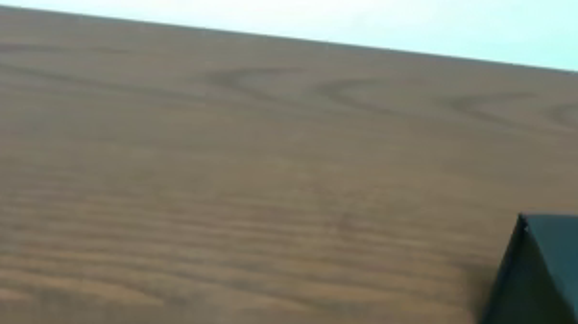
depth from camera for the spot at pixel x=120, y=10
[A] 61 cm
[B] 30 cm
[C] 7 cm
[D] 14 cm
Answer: A
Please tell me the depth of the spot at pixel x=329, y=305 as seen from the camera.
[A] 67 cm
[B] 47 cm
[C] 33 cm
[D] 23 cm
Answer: C
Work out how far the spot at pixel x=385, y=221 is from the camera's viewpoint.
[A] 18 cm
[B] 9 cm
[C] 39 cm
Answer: C
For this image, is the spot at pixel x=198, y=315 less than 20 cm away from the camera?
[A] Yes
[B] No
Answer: B
